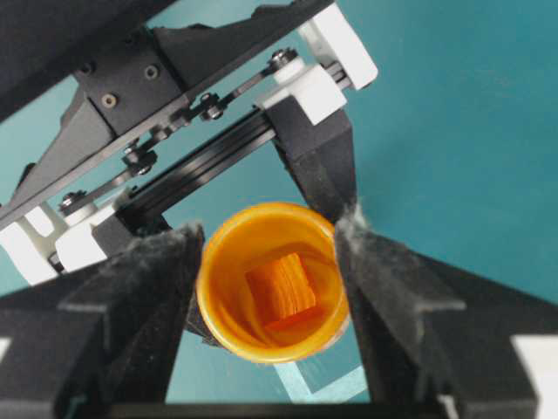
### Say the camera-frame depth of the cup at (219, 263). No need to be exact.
About 0.17 meters

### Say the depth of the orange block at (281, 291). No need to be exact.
About 0.18 meters

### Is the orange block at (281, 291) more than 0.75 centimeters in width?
Yes

